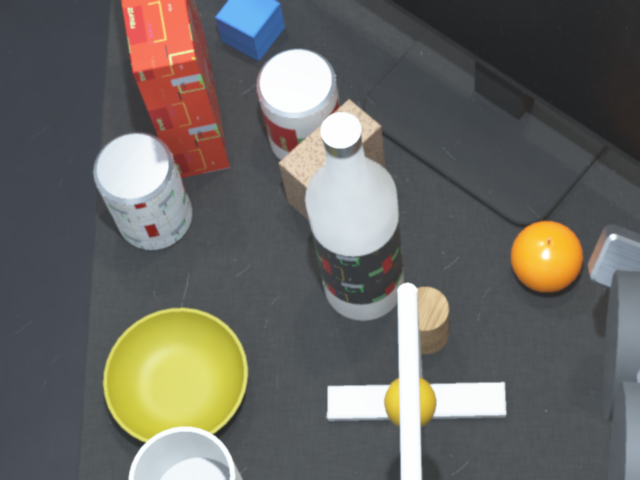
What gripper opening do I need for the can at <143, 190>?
0.07m.
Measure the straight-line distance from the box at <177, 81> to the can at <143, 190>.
0.11m.
